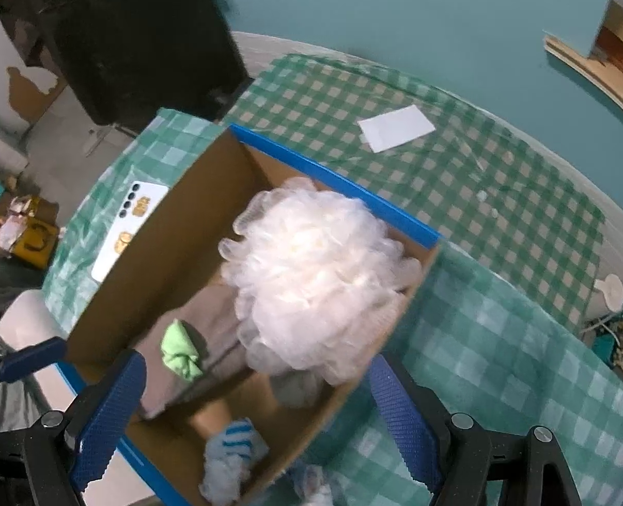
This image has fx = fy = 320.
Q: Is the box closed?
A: No, the box is open at the top.
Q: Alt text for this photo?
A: Gripper over an open box holding a fluffy white puff
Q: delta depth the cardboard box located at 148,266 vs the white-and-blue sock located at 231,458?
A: 2.3 inches
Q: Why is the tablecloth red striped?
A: It isn't; the tablecloth is green and white checkered.
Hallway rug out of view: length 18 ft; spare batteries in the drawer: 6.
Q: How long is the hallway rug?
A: 18 ft
